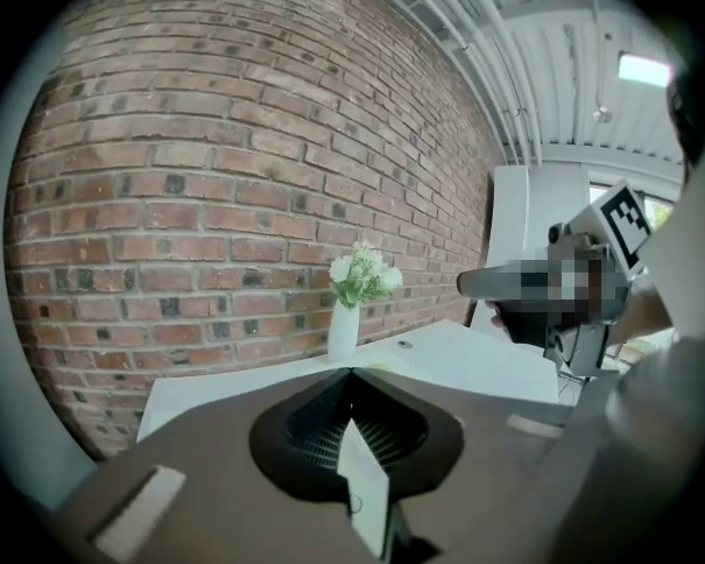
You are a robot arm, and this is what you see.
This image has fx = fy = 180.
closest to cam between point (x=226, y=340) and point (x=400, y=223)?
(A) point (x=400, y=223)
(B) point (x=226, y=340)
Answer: B
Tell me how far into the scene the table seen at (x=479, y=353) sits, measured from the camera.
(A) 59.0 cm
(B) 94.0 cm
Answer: A
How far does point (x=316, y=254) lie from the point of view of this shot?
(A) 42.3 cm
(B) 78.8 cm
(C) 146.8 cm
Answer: A
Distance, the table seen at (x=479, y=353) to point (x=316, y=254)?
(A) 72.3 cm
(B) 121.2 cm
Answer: A
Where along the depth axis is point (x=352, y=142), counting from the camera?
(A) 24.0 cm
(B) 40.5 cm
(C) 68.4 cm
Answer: B
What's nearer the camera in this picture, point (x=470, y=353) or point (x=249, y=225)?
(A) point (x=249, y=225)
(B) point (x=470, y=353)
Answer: A
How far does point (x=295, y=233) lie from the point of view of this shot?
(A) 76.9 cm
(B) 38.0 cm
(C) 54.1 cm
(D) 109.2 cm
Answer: B
